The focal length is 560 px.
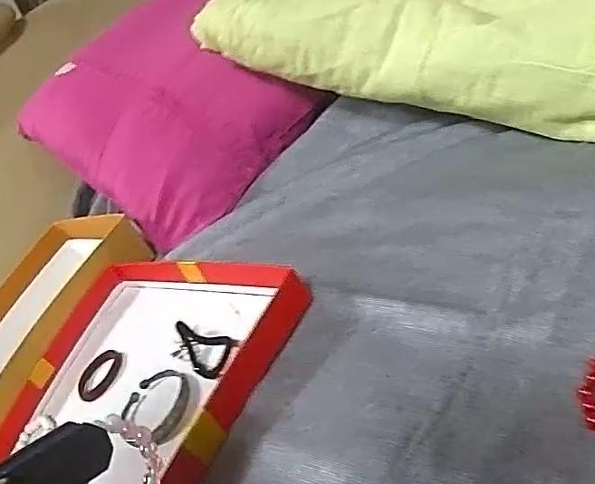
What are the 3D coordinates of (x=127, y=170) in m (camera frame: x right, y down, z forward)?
(-0.189, -0.085, 0.595)

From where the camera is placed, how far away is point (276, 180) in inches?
22.57

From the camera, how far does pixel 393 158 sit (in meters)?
0.51

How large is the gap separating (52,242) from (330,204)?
39.8cm

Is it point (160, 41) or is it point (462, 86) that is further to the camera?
point (160, 41)

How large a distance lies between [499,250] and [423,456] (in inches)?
6.21

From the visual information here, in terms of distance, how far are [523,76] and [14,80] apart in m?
0.81

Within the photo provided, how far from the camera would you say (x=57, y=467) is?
0.548ft

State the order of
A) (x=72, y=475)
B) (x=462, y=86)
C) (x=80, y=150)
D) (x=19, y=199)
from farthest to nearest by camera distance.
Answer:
1. (x=19, y=199)
2. (x=80, y=150)
3. (x=462, y=86)
4. (x=72, y=475)

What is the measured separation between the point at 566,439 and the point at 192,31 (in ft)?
1.89

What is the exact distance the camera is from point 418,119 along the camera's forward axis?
0.54 m

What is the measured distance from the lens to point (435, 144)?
1.622ft

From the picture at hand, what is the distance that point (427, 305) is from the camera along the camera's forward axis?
34.0 centimetres

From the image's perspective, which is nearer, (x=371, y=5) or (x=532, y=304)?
(x=532, y=304)

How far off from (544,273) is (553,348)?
0.206 ft

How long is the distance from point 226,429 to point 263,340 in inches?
2.39

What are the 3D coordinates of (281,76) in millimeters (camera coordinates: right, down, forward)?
(-23, -174, 571)

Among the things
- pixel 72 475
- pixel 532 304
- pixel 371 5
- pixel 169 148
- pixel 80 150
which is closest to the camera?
pixel 72 475

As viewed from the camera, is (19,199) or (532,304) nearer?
(532,304)

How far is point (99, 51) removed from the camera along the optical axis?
2.253ft

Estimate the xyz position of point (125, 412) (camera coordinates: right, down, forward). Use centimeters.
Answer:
(-13.1, 11.7, 38.6)

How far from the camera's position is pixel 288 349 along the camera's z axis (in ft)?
1.19

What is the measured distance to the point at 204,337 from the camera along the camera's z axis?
399 millimetres
